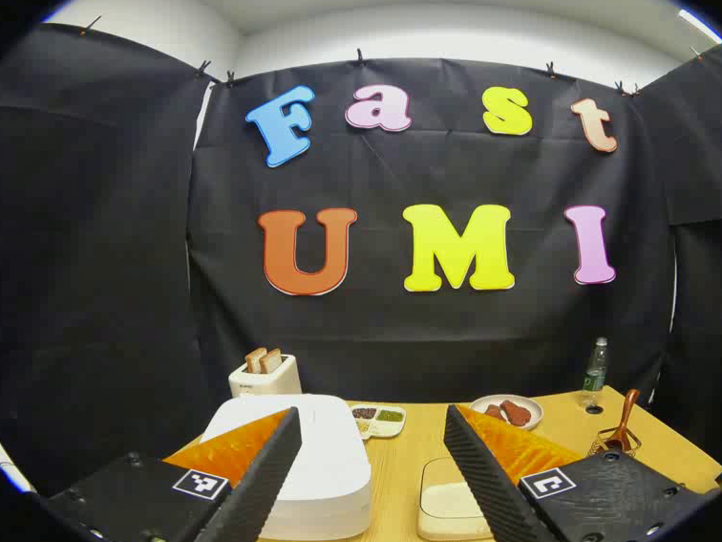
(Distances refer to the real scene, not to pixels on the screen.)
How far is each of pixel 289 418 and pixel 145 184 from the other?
0.973 metres

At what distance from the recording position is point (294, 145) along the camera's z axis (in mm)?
940

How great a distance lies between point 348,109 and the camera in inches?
36.46

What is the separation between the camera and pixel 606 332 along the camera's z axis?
73.5cm

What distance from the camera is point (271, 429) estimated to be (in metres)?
0.108

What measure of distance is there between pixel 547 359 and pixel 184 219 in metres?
1.310

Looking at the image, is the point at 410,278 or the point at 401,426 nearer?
the point at 401,426

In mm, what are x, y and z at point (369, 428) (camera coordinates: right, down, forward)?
(13, 420, 629)

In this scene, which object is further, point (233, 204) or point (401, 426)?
point (233, 204)

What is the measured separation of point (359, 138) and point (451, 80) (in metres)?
0.445

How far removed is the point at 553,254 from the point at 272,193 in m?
0.923

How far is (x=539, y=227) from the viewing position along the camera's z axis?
830mm

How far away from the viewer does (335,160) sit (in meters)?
0.929

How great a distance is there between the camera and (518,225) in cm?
84.8

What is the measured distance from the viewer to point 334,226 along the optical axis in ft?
3.023

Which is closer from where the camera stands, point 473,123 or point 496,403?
point 496,403

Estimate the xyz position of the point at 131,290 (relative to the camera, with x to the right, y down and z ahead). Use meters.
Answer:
(-0.673, 0.057, 0.703)

